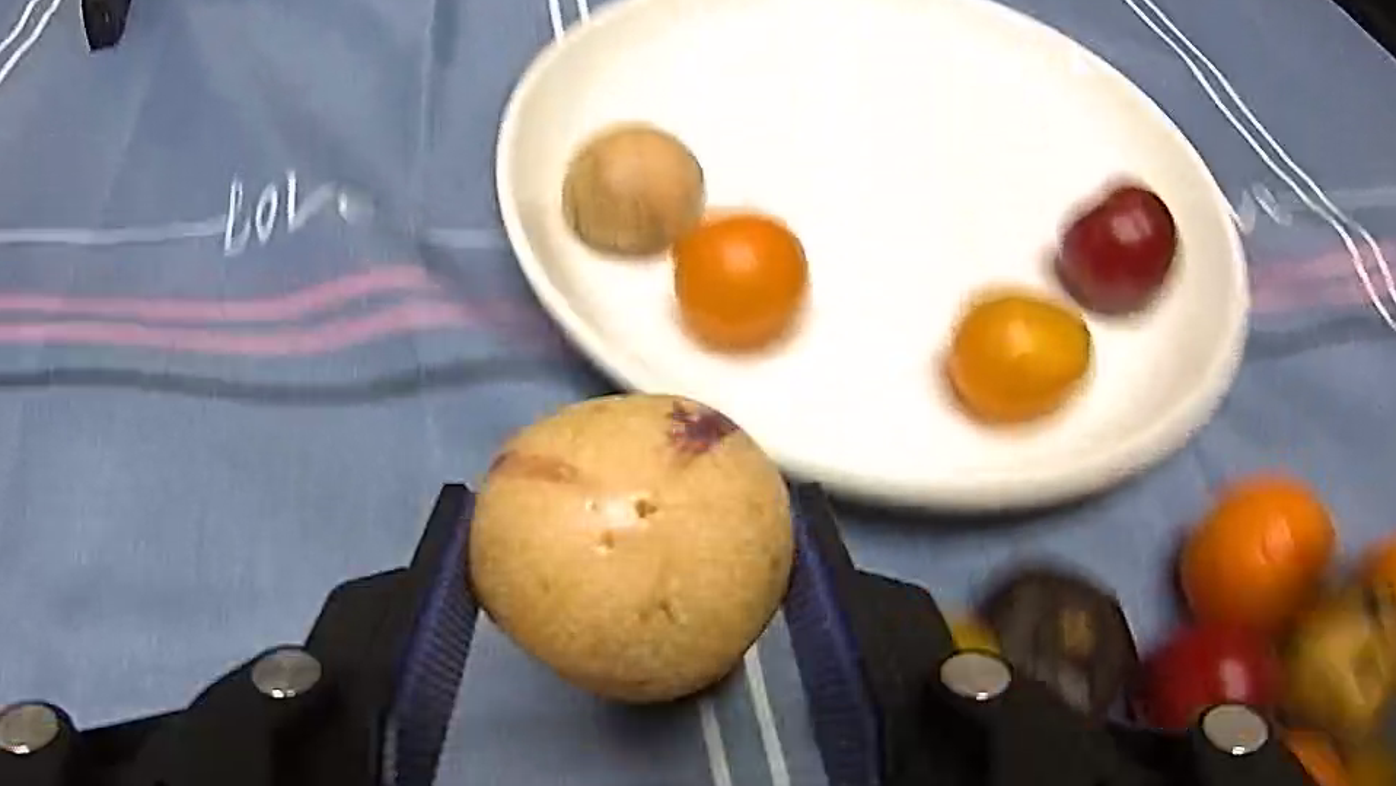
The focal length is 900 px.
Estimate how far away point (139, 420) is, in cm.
23.8
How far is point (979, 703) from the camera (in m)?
0.071
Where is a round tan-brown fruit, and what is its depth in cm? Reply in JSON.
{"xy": [630, 525], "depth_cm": 9.8}
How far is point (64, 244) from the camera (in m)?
0.288
